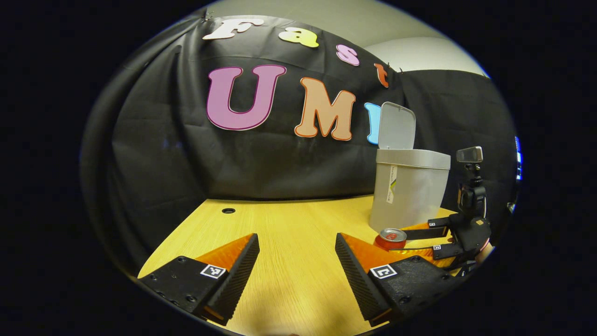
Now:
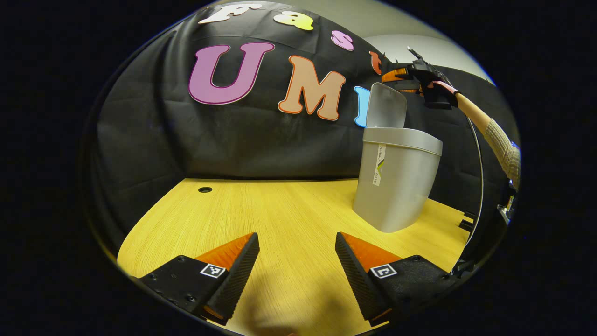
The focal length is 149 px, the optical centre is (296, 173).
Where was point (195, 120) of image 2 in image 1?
[216, 144]
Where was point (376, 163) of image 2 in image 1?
[389, 182]
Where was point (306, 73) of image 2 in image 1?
[318, 95]
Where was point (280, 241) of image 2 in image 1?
[304, 257]
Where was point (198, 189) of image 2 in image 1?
[222, 210]
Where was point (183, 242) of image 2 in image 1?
hidden
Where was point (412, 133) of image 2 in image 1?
[420, 154]
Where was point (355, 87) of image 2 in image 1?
[365, 104]
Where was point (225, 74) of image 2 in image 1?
[241, 99]
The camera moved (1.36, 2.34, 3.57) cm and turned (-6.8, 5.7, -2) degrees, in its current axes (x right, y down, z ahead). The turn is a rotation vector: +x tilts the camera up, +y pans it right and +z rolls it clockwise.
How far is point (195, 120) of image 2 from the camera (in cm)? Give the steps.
Same point in image 1: (216, 144)
Lens distortion: too large to triangulate
Depth by eye ≈ 40.9 cm
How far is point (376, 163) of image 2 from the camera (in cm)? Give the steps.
Same point in image 1: (389, 182)
Lens distortion: too large to triangulate
Depth by eye ≈ 32.9 cm
